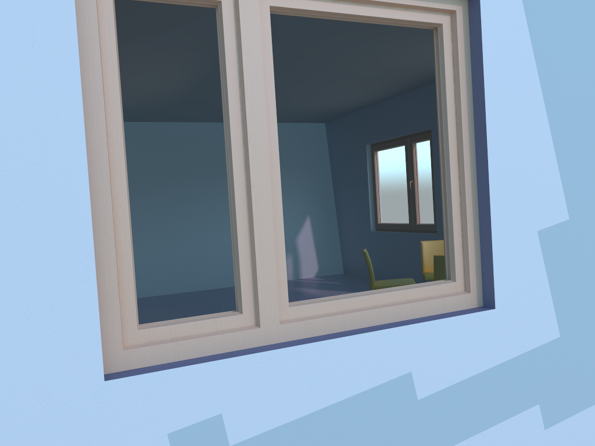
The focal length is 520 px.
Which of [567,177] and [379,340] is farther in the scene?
[567,177]

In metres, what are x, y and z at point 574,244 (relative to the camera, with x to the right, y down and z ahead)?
(1.21, 0.09, 2.25)

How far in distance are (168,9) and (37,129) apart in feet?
7.43

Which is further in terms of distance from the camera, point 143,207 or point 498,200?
point 143,207

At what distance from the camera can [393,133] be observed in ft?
22.5

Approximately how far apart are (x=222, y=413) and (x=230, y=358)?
17 centimetres

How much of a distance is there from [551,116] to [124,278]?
5.99ft

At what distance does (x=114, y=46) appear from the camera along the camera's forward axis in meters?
1.56

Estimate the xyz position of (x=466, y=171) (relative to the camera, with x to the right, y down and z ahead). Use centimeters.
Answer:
(69, -21, 209)

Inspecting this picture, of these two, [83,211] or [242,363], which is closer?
[83,211]

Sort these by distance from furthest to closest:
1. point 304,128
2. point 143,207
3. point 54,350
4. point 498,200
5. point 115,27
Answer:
point 304,128
point 143,207
point 498,200
point 115,27
point 54,350

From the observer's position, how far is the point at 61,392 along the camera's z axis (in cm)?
143

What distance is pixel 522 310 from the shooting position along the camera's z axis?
6.97 feet

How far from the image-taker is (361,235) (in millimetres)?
7789

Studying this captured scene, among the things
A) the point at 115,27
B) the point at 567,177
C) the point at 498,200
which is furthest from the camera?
the point at 567,177

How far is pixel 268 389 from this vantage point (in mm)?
1674

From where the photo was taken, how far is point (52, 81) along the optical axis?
141 centimetres

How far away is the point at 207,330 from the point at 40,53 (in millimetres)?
949

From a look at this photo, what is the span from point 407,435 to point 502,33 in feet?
5.28

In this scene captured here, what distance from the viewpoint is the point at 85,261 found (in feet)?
4.75

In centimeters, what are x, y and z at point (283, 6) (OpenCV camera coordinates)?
(-5, -75, 178)

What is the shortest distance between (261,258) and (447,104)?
1.00m

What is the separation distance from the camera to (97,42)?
1518mm
